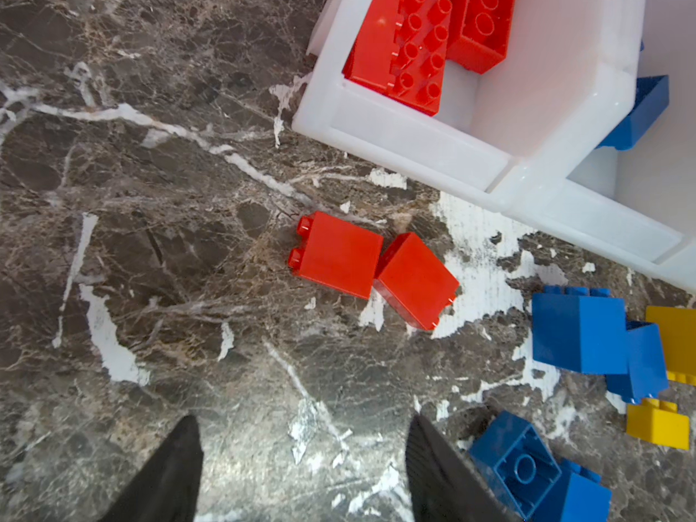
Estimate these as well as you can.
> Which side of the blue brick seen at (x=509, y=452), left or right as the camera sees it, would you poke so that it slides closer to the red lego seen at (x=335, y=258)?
right
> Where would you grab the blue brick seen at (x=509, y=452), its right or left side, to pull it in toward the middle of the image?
left
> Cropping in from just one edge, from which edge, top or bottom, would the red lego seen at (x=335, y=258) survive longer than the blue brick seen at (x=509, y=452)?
bottom
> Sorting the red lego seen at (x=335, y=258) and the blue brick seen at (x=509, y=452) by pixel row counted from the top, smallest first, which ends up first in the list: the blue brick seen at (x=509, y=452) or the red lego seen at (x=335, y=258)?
the red lego
